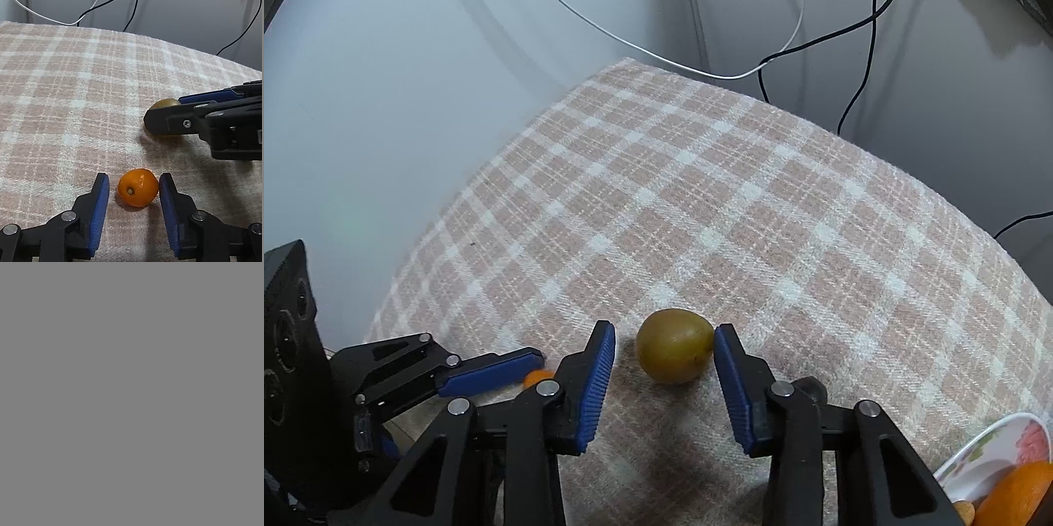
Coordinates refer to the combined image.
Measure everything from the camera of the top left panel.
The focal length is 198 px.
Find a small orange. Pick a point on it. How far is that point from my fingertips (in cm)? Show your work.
Where the fingertips would meet: pixel (134, 179), depth ≈ 13.1 cm
Small orange: pixel (138, 187), depth ≈ 10.8 cm
Forward = object depth − fingertip depth = 10.8 − 13.1 = -2.3 cm
Right of the fingertips ≈ 0.3 cm
Down from the fingertips ≈ -0.1 cm
Total distance = √(forward² + right² + down²) = √((-2.3)² + 0.3² + (-0.1)²) = 2.3 cm
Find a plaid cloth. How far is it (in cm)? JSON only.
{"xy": [26, 94], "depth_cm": 15.4}
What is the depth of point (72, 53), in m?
0.206
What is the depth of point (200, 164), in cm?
15.6
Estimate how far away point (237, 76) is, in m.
0.280
